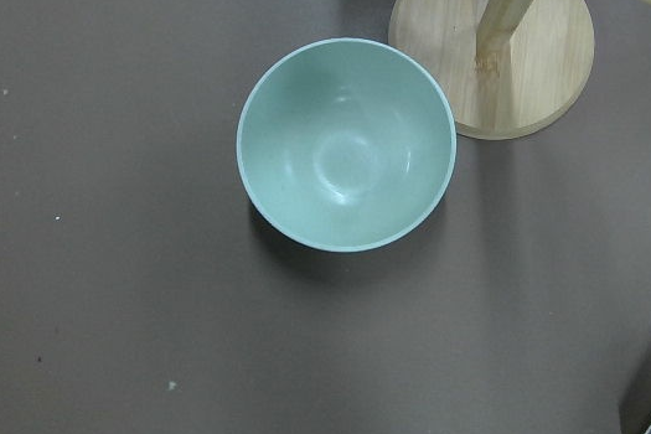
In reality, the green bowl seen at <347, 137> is 0.13m wide.
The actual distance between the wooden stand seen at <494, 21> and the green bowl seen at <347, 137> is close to 0.13m.
